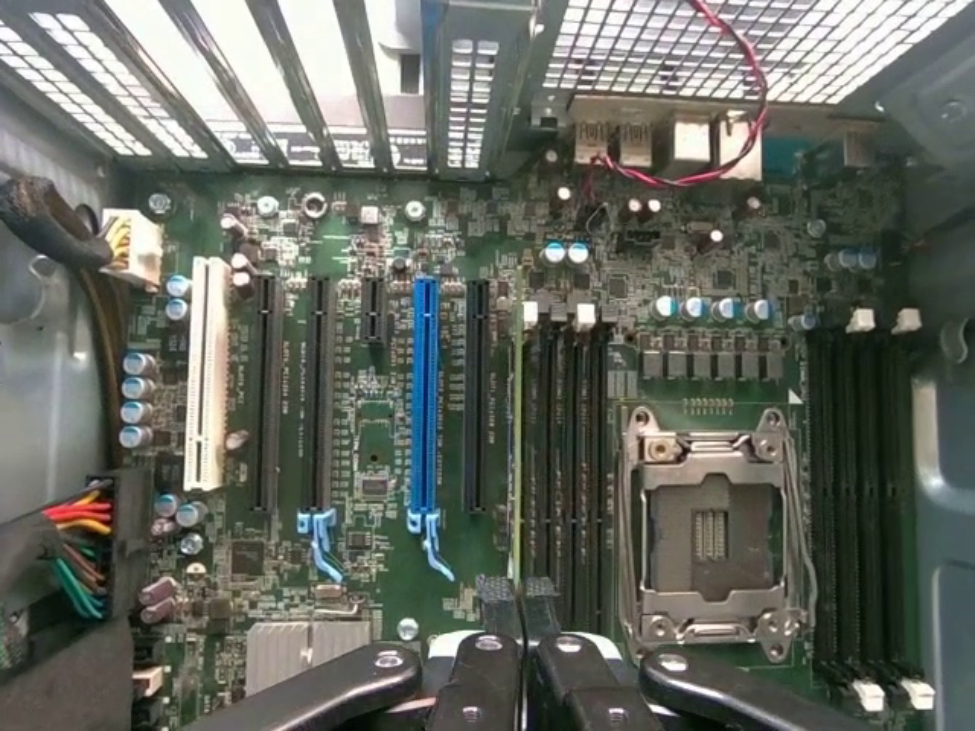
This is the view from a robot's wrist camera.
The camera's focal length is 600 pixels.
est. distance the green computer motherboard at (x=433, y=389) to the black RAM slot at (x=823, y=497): 16.5 centimetres
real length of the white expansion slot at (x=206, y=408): 8.5 centimetres
